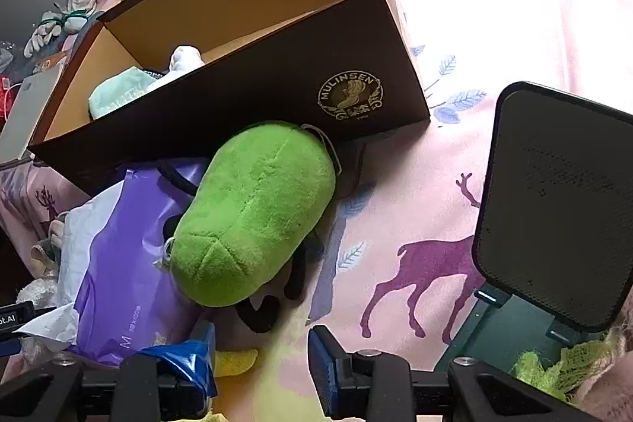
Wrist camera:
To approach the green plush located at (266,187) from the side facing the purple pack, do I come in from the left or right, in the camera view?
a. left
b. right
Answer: a
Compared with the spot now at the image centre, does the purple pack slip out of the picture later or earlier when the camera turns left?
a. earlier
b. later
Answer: b
